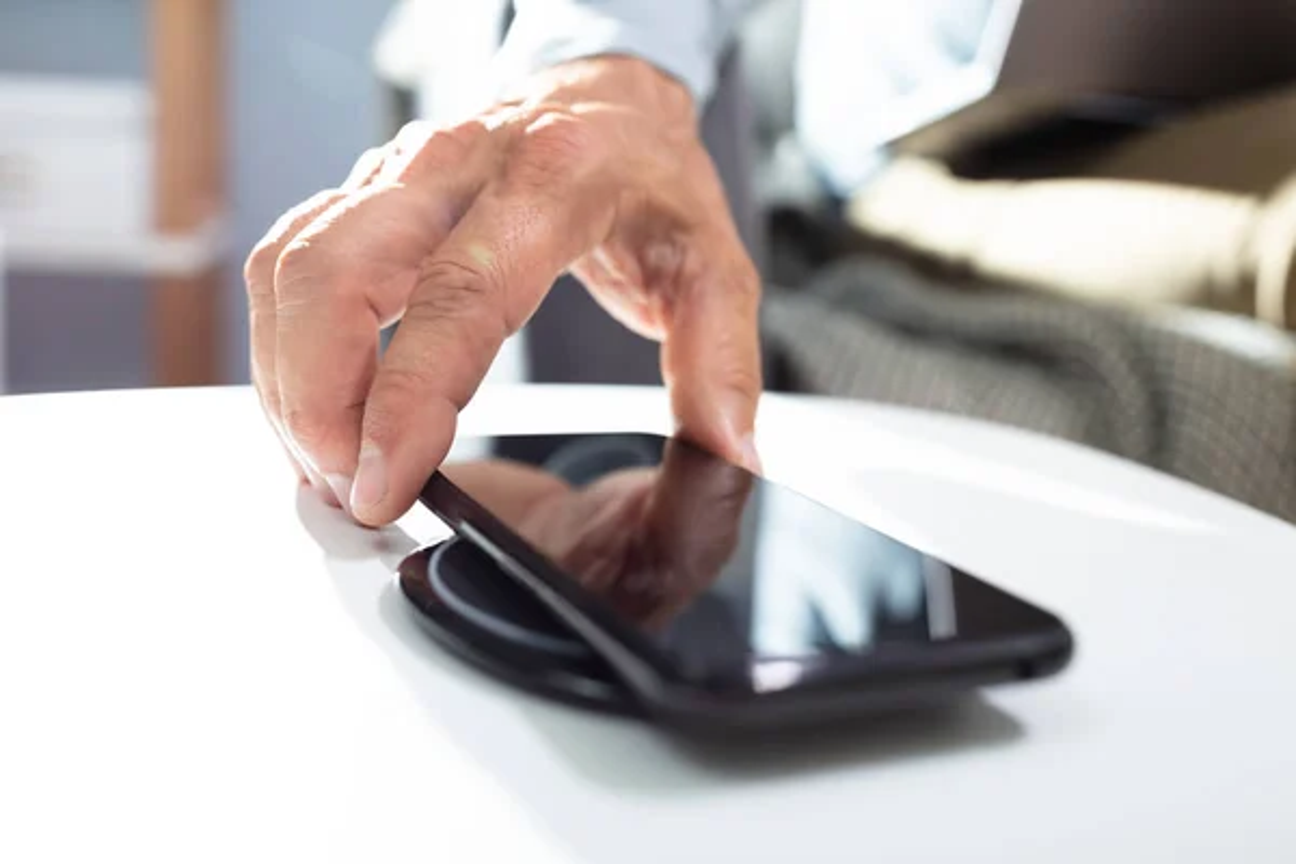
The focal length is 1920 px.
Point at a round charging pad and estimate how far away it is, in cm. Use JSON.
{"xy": [504, 627], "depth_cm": 35.1}
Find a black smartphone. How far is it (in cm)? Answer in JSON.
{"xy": [733, 584], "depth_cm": 35.8}
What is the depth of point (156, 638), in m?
0.36
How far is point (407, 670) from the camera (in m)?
0.35
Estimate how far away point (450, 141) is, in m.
0.50
